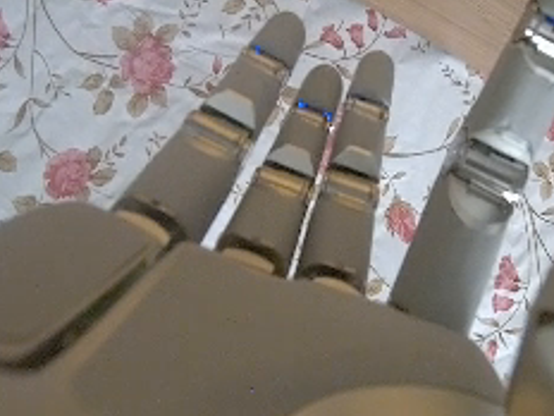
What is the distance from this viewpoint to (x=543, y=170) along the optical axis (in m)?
0.543

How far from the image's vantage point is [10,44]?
1.963ft

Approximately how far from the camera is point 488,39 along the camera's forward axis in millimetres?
485

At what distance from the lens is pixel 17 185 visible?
0.589m

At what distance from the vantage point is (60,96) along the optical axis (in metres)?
0.592

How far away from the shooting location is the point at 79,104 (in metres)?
0.591

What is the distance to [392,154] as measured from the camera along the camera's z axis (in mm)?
558

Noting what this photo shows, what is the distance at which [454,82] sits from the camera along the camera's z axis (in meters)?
0.556

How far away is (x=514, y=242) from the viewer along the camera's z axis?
0.541 metres
